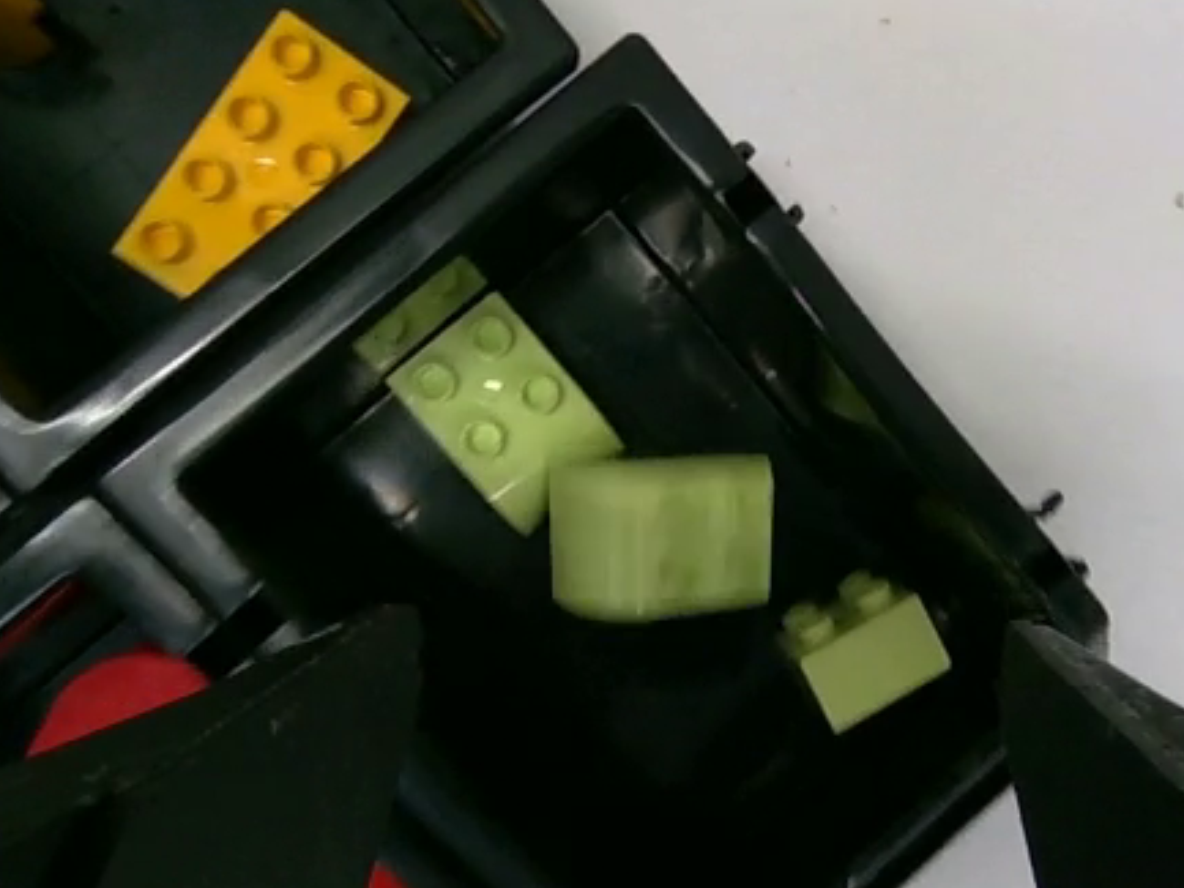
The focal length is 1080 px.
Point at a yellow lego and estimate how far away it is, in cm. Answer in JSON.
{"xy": [299, 113], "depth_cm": 23.0}
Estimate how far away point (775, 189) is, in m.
0.277
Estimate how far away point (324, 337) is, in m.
0.186
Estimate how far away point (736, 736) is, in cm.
28.0
